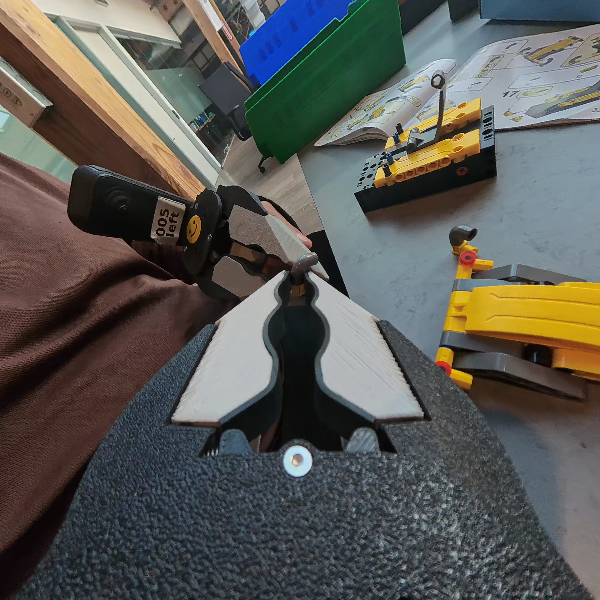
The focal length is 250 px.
- Can you tell if the grey elbow near (304, 260) is more than 7 cm away from the camera? Write 1 for yes and 0 for no.
- 1
- Can you tell if the grey table near (406, 259) is more than 11 cm away from the camera? Write 1 for yes and 0 for no.
- 1
- Can you tell if the green bin near (324, 81) is more than 20 cm away from the camera? Write 1 for yes and 0 for no.
- 1
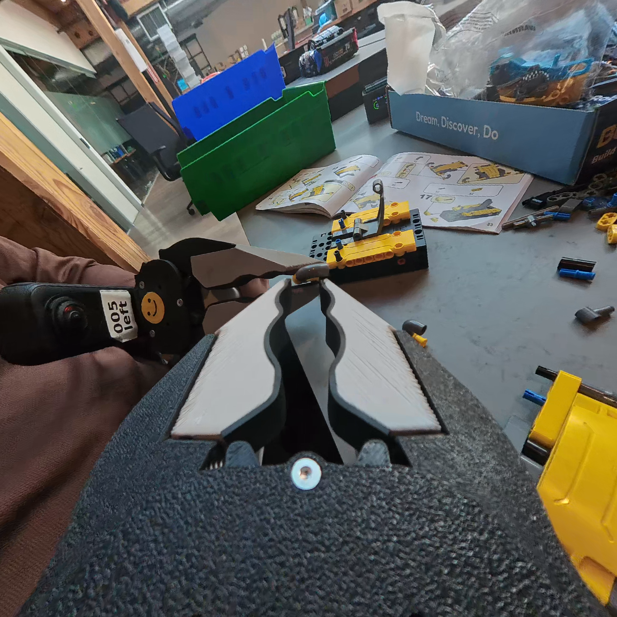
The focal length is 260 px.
- Can you tell if the blue box near (484, 133) is more than 10 cm away from the camera? Write 1 for yes and 0 for no.
- 1
- Can you tell if the spot at (552, 153) is more than 10 cm away from the camera? Write 1 for yes and 0 for no.
- 1
- Can you tell if the open instruction booklet near (434, 190) is more than 54 cm away from the camera? Write 1 for yes and 0 for no.
- 0
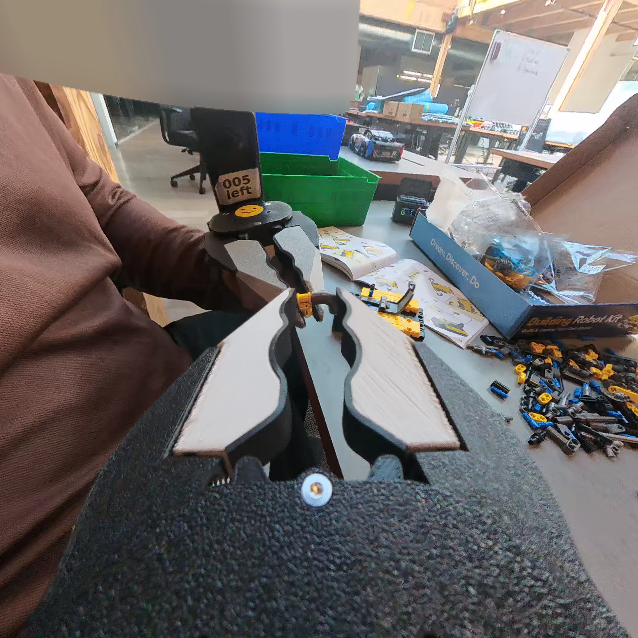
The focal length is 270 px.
- Can you tell if the blue kit box near (483, 286) is more than 20 cm away from the camera? Write 1 for yes and 0 for no.
- 1
- Can you tell if the spot at (468, 83) is more than 210 cm away from the camera? Write 1 for yes and 0 for no.
- 1
- Can you tell if the spot at (232, 240) is more than 9.7 cm away from the camera? Write 1 for yes and 0 for no.
- 1
